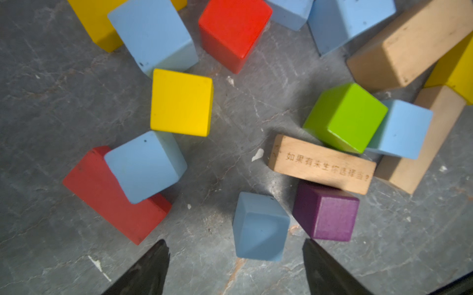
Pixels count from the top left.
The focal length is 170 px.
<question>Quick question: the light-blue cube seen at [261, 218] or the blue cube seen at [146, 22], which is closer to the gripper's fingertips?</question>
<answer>light-blue cube</answer>
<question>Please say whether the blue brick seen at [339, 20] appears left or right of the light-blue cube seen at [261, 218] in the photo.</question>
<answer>right</answer>
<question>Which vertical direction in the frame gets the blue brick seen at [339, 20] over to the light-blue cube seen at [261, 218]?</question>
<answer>down</answer>
